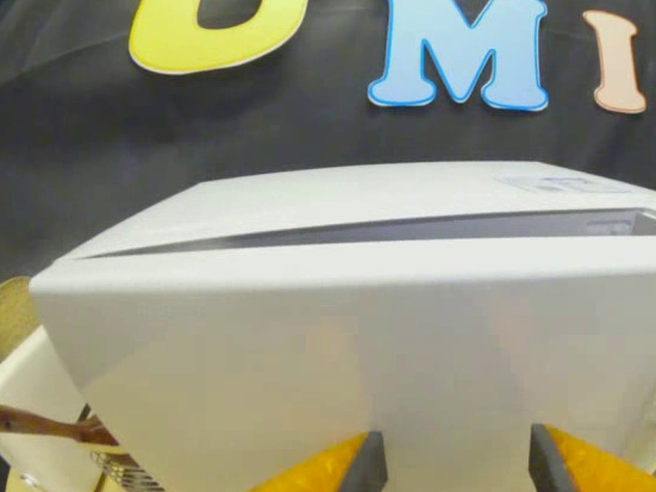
Input: Now find how far the microwave @ (x=406, y=375) is from point (x=224, y=43). Use millimeters.
Output: 656 mm.
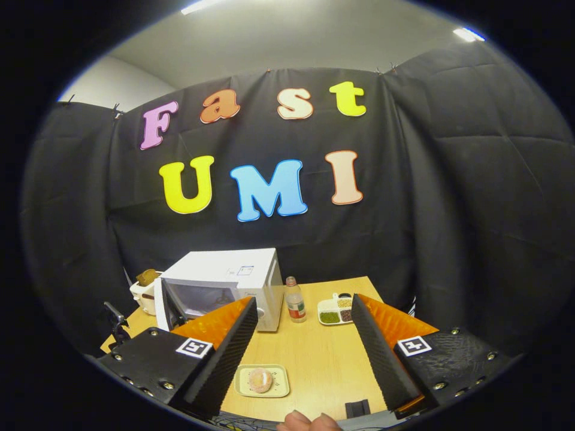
Input: Now find how far the light wooden table @ (x=326, y=353) is from the white microwave oven @ (x=224, y=284). Use millimeters.
Output: 396 mm.
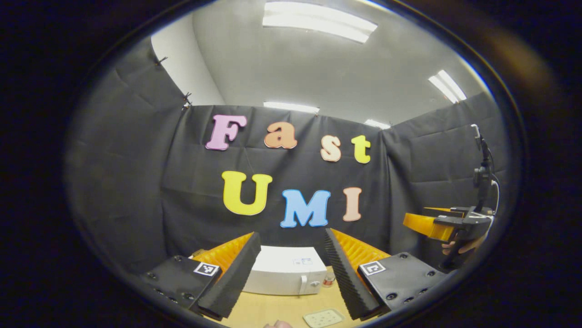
Input: Now find how far the white microwave oven @ (x=283, y=275) is from point (x=342, y=161). Use millimeters.
Output: 1124 mm.
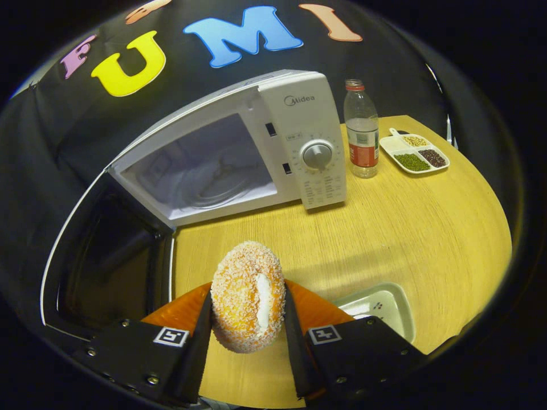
Input: Now find how far the wooden table @ (x=394, y=228) is from the white microwave @ (x=303, y=113). Use millimeters.
Output: 242 mm.
